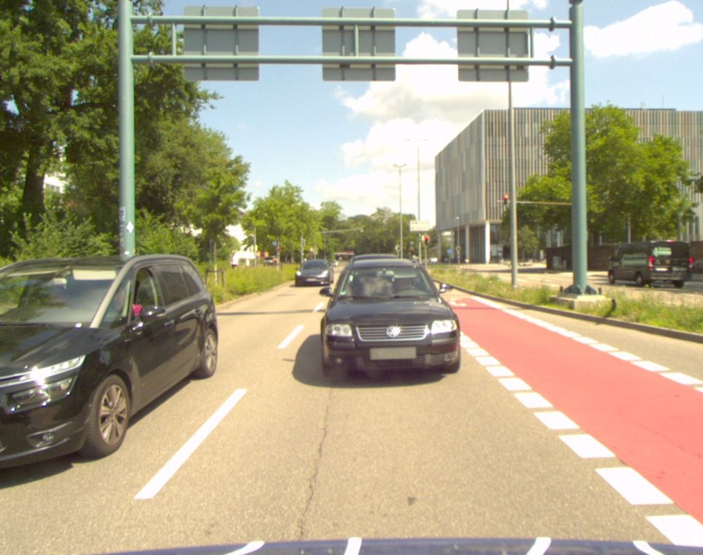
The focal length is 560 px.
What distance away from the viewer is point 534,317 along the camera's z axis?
13173 millimetres

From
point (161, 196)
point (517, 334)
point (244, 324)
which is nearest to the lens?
point (517, 334)

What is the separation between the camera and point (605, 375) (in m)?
7.14

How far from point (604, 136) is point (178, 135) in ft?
127

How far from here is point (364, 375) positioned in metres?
6.22

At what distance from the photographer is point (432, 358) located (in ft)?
20.6

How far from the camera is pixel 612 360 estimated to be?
26.6 feet

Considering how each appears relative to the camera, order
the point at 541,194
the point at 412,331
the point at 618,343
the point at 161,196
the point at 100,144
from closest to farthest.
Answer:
1. the point at 412,331
2. the point at 618,343
3. the point at 100,144
4. the point at 161,196
5. the point at 541,194

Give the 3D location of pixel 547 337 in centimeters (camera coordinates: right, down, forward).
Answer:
(362, 111, 1031)

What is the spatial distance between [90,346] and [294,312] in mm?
12118

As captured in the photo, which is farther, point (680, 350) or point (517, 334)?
point (517, 334)

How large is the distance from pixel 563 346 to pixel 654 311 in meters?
3.27

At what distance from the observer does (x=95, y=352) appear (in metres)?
4.54

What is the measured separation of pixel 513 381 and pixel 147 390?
4.35 m

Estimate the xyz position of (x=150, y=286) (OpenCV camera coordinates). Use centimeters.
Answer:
(-210, 8, 583)

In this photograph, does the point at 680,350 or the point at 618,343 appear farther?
the point at 618,343

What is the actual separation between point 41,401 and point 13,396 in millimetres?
210

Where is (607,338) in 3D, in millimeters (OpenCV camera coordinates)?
(4526, 1085, 9900)

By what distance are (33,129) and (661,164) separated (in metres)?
47.3

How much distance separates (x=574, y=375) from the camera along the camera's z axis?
7.30 metres

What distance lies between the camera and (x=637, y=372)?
7.27 m

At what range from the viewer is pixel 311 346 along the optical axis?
406 inches

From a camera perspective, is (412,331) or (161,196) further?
(161,196)
